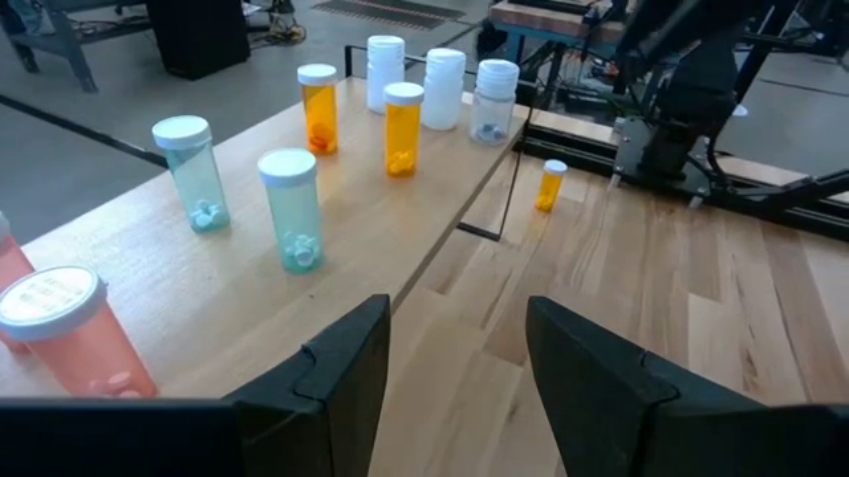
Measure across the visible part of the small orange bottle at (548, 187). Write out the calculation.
Physical size ~ 6.7 cm
Edges: (540, 211), (557, 161)
Size in pixels = sqrt((557 - 540)**2 + (211 - 161)**2) = 53 px
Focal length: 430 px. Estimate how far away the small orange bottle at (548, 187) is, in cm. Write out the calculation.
Distance = focal length * physical size / size in pixels = 430 * 6.7 / 53 = 54.4 cm
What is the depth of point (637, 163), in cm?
61.0
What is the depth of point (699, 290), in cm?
45.3
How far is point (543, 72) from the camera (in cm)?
250.8
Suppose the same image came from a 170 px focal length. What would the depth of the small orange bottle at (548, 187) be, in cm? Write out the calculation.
Distance = focal length * physical size / size in pixels = 170 * 6.7 / 53 = 21.5 cm
